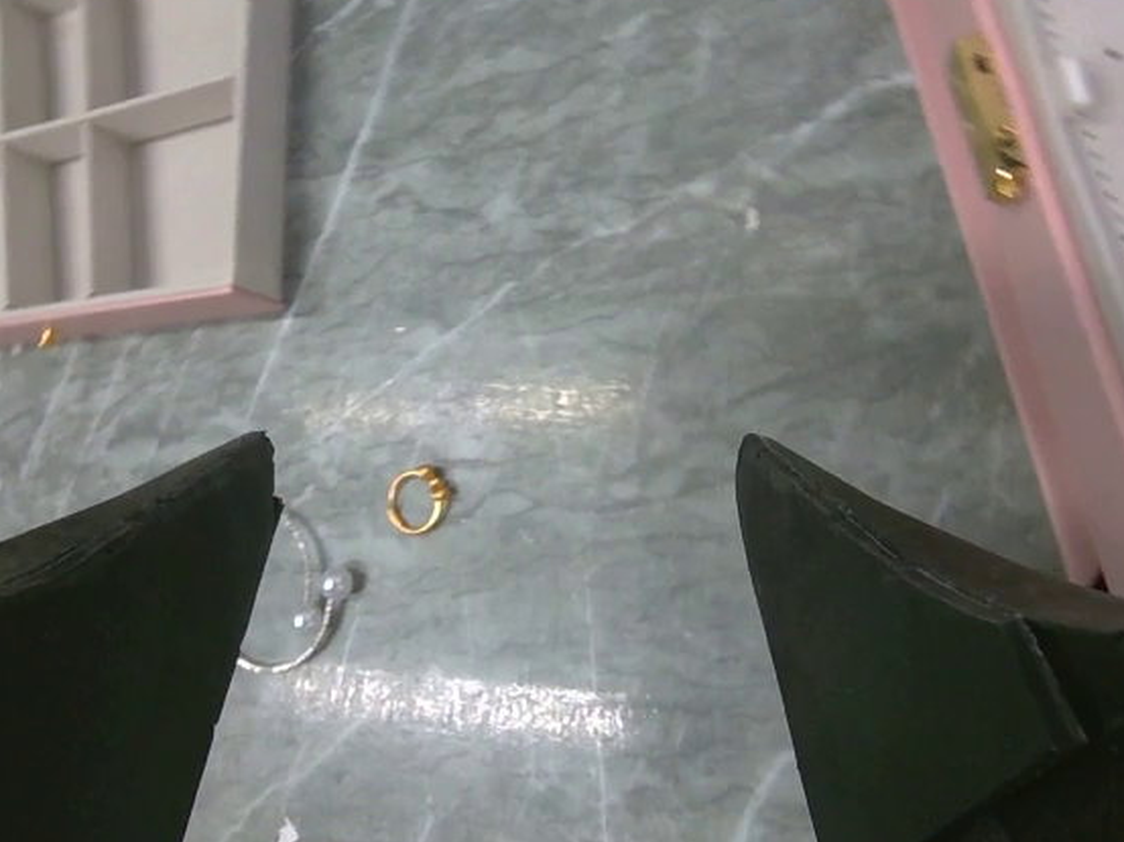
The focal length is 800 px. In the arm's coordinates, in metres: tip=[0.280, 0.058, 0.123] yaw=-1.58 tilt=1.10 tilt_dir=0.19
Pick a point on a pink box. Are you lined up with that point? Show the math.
Pink box: at (1088, 401)
Spot straight below the gripper: (653, 477)
Offset right in the picture ≈ 0.105 m
Offset up in the picture ≈ 0.011 m
Picture right, in the arm's axes = (cos(yaw), sin(yaw)) = (cos(-1.58), sin(-1.58)) = (-0.009, -1.000)
Picture up, in the arm's axes = (-sin(yaw), cos(yaw)) = (1.000, -0.009)
Move = offset right · picture right + offset up · picture up = 0.105 · (-0.009, -1.000) + 0.011 · (1.000, -0.009) = (0.010, -0.105) m
New position = tip + move = (0.280, 0.058) + (0.010, -0.105) = (0.290, -0.047) m
Length of the move = √(0.010² + (-0.105)²) = 0.105 m
Lined up (within 0.02 m)? 0.105 ≥ 0.02, so no
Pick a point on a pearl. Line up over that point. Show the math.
Pearl: at (338, 582)
Spot straight below the gripper: (653, 477)
Offset right in the picture ≈ -0.112 m
Offset up in the picture ≈ -0.036 m
Picture right, in the arm's axes = (cos(yaw), sin(yaw)) = (cos(-1.58), sin(-1.58)) = (-0.009, -1.000)
Picture up, in the arm's axes = (-sin(yaw), cos(yaw)) = (1.000, -0.009)
Move = offset right · picture right + offset up · picture up = -0.112 · (-0.009, -1.000) + (-0.036) · (1.000, -0.009) = (-0.035, 0.112) m
New position = tip + move = (0.280, 0.058) + (-0.035, 0.112) = (0.245, 0.170) m
Length of the move = √((-0.035)² + 0.112²) = 0.117 m
Lined up before moving (within 0.02 m)? 0.117 ≥ 0.02, so no
